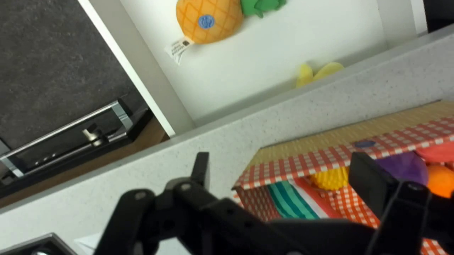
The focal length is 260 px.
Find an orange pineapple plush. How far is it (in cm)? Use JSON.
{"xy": [210, 18], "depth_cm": 36.5}
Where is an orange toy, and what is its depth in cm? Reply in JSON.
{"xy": [440, 185], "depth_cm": 29.7}
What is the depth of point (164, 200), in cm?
11.4
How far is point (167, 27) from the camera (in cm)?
43.8
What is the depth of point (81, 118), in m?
0.688
